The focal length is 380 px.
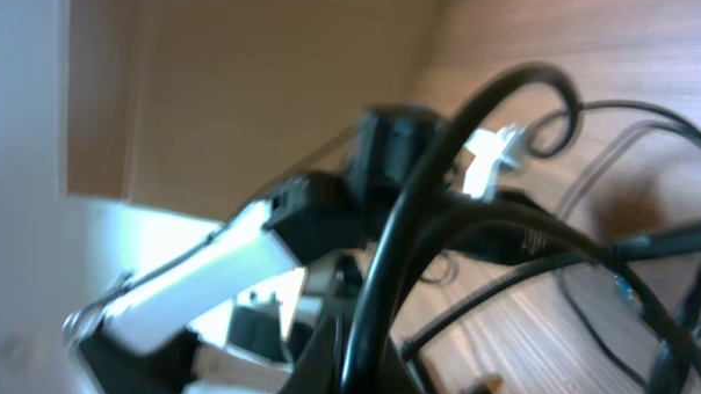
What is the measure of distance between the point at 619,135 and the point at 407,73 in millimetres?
589

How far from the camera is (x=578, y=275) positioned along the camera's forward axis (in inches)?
14.23

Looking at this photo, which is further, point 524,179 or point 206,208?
point 206,208

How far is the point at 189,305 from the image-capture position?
0.325 meters

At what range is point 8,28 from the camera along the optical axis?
135.7cm

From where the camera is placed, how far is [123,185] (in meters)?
0.789

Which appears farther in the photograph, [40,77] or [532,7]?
[40,77]

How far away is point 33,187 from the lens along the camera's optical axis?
5.216 feet

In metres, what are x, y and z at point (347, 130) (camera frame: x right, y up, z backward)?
(-0.007, 0.154, -0.870)

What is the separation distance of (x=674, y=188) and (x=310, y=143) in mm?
696

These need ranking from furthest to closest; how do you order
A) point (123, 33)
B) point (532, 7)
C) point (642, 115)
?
point (123, 33), point (532, 7), point (642, 115)

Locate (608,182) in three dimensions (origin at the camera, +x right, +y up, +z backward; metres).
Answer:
(0.242, 0.014, -0.348)

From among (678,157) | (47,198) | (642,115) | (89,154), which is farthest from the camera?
(47,198)

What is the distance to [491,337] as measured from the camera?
1.524 feet

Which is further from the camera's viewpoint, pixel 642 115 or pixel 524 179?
pixel 524 179

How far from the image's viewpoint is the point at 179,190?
84.4 centimetres

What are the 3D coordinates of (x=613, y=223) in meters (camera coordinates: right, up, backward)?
(0.238, -0.024, -0.337)

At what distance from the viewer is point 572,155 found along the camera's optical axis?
392 millimetres

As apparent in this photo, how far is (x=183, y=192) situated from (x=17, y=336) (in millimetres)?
1713

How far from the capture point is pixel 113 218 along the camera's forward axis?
66.24 inches

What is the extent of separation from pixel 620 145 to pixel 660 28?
10.5 cm

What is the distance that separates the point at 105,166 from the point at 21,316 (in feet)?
5.284

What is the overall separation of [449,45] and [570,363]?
0.564 meters
